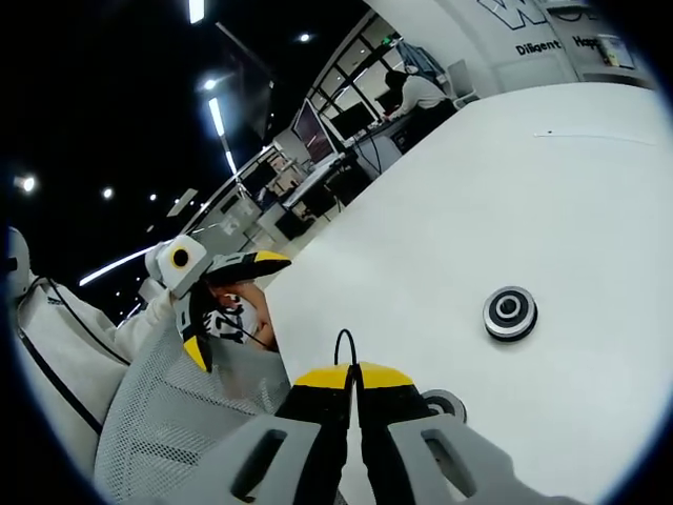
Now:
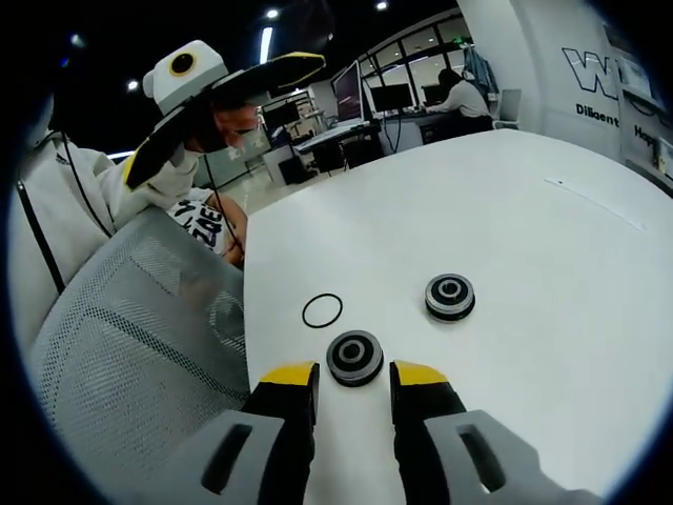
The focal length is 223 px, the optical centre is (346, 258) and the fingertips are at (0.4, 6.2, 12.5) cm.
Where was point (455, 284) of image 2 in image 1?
[512, 299]
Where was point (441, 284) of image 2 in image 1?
[497, 305]
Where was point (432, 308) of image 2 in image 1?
[496, 335]
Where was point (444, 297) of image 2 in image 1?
[505, 318]
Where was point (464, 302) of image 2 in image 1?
[527, 316]
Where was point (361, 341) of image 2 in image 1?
[439, 404]
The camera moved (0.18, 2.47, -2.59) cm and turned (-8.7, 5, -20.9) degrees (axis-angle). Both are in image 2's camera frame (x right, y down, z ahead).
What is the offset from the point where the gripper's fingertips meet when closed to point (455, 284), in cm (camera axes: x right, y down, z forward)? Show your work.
Same point in image 1: (512, 299)
Lens distortion: too large to triangulate
Depth by eye ≈ 16.6 cm
Right of the camera ≈ 8.9 cm
Down from the camera ≈ 2.1 cm
From the fingertips = (right, down, depth) - fingertips = (8.9, 2.1, 16.6) - (0.4, 6.2, 12.5) = (8.5, -4.1, 4.1) cm
Would the fingertips close on that exact spot? no
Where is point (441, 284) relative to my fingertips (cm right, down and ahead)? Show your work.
Same point in image 1: (497, 305)
Lens distortion: too large to triangulate
Depth by eye ≈ 17.2 cm
Right of the camera ≈ 7.8 cm
Down from the camera ≈ 2.2 cm
From the fingertips = (right, down, depth) - fingertips = (7.8, 2.2, 17.2) - (0.4, 6.2, 12.5) = (7.4, -4.0, 4.7) cm
Would the fingertips close on that exact spot? no
